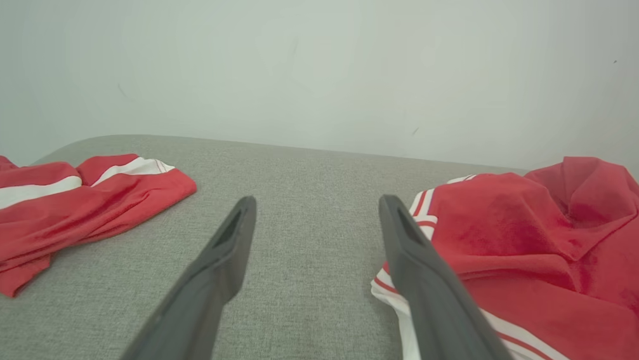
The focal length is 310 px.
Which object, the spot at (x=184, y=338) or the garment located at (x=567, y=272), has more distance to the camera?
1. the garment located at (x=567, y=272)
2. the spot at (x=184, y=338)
1
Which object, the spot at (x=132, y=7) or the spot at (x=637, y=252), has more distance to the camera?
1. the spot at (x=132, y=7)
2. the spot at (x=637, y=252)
1
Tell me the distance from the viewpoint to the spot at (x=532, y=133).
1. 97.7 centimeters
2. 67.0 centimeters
2
